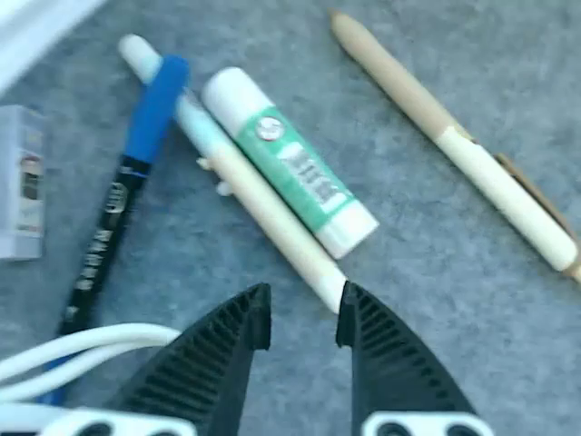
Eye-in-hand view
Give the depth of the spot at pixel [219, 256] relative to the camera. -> 15.8cm
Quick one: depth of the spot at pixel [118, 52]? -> 17.6cm
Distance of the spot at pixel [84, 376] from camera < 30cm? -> Yes
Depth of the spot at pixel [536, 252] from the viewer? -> 15.0cm
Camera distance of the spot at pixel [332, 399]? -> 14.8cm
